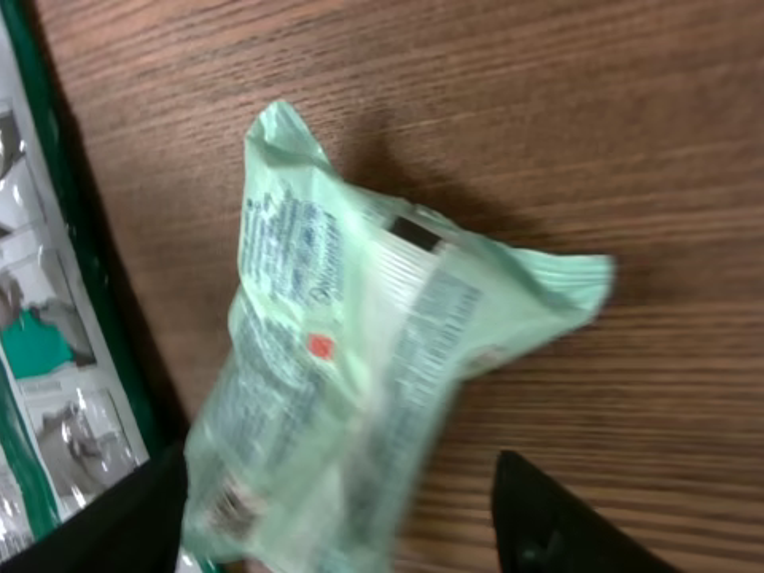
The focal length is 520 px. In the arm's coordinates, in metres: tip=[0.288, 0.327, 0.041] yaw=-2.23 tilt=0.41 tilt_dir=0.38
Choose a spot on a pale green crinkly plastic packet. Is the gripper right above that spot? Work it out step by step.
Pale green crinkly plastic packet: at (387, 304)
Spot straight below the gripper: (359, 442)
Offset right in the image ≈ 0.007 m
Offset up in the image ≈ 0.031 m
Image right, in the arm's axes = (cos(yaw), sin(yaw)) = (cos(-2.23), sin(-2.23)) = (-0.612, -0.790)
Image up, in the arm's axes = (-sin(yaw), cos(yaw)) = (0.790, -0.612)
Move = offset right × image right + offset up × image up = 0.007 × (-0.612, -0.790) + 0.031 × (0.790, -0.612) = (0.020, -0.025) m
Goal = tip + move = (0.288, 0.327) + (0.020, -0.025) = (0.308, 0.302) m
Distance to move = √(0.020² + (-0.025)²) = 0.032 m
Lined up (within 0.02 m)? 0.032 ≥ 0.02, so no
